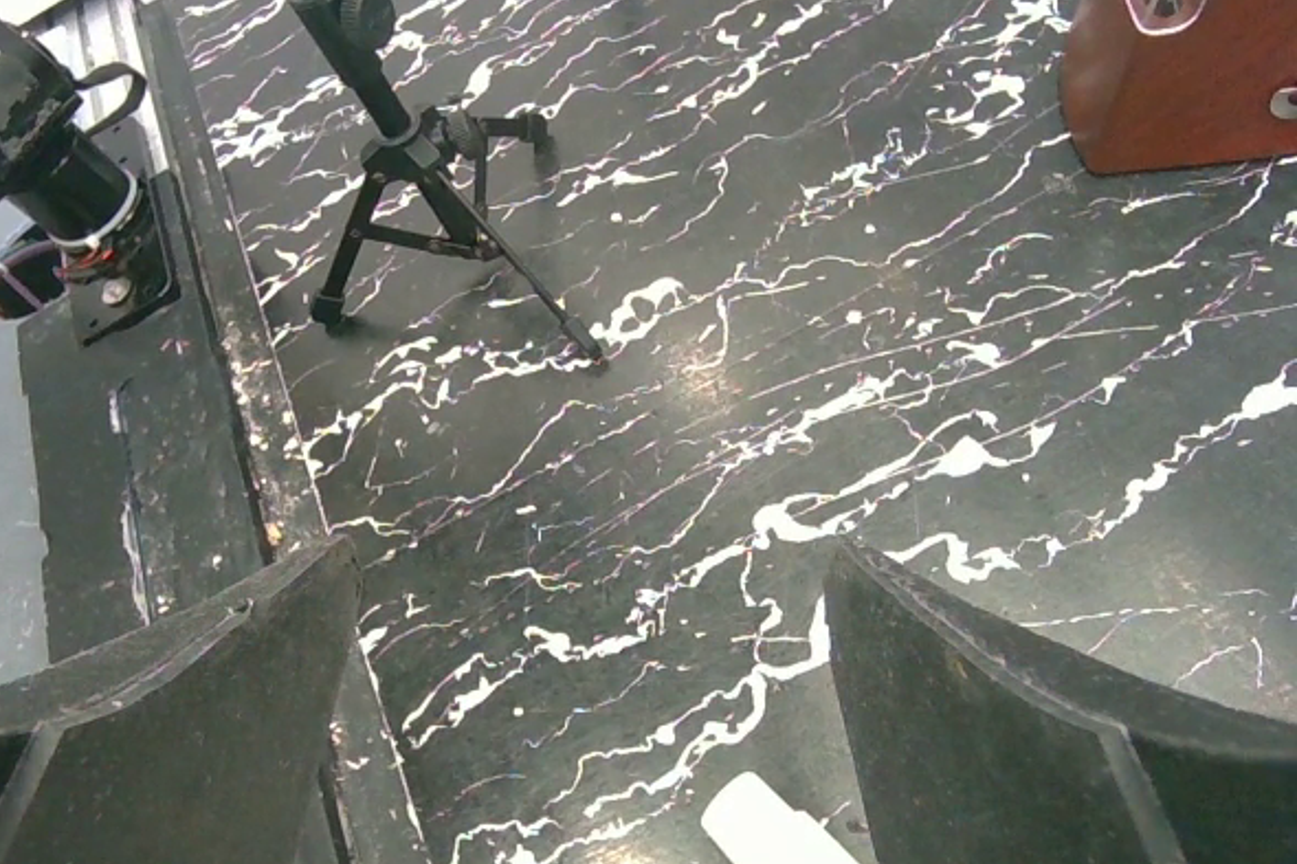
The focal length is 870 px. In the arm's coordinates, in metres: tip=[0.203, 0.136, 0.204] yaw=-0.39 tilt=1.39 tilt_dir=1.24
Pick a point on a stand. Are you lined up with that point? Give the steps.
Stand: at (346, 18)
Spot straight below the gripper: (736, 755)
Gap right in the picture: about -0.104 m
Gap up in the picture: about 0.236 m
Picture right, in the arm's axes = (cos(yaw), sin(yaw)) = (cos(-0.39), sin(-0.39)) = (0.925, -0.380)
Picture up, in the arm's axes = (-sin(yaw), cos(yaw)) = (0.380, 0.925)
Move = gap right * picture right + gap up * picture up = -0.104 * (0.925, -0.380) + 0.236 * (0.380, 0.925) = (-0.007, 0.258) m
Goal = tip + move = (0.203, 0.136) + (-0.007, 0.258) = (0.196, 0.394) m
Length of the move = sqrt((-0.007)^2 + 0.258^2) = 0.258 m
Lined up (within 0.02 m)? 0.258 >= 0.02, so no
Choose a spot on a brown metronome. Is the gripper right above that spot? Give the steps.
Brown metronome: at (1181, 40)
Spot straight below the gripper: (736, 755)
Gap right in the picture: about 0.194 m
Gap up in the picture: about 0.233 m
Picture right, in the arm's axes = (cos(yaw), sin(yaw)) = (cos(-0.39), sin(-0.39)) = (0.925, -0.380)
Picture up, in the arm's axes = (-sin(yaw), cos(yaw)) = (0.380, 0.925)
Move = gap right * picture right + gap up * picture up = 0.194 * (0.925, -0.380) + 0.233 * (0.380, 0.925) = (0.268, 0.142) m
Goal = tip + move = (0.203, 0.136) + (0.268, 0.142) = (0.471, 0.278) m
Length of the move = sqrt(0.268^2 + 0.142^2) = 0.303 m
Lined up (within 0.02 m)? 0.303 >= 0.02, so no
